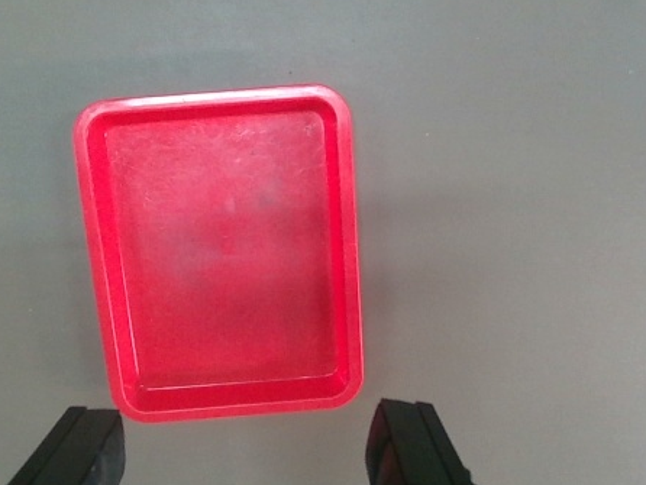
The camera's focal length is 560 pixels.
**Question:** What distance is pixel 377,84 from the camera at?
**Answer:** about 55.6 centimetres

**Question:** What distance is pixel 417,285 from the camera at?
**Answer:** about 60.6 centimetres

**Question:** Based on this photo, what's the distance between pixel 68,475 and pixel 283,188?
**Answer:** about 41.6 centimetres

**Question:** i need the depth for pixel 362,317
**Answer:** about 60.8 centimetres

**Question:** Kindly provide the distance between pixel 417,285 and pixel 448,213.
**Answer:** about 8.3 centimetres

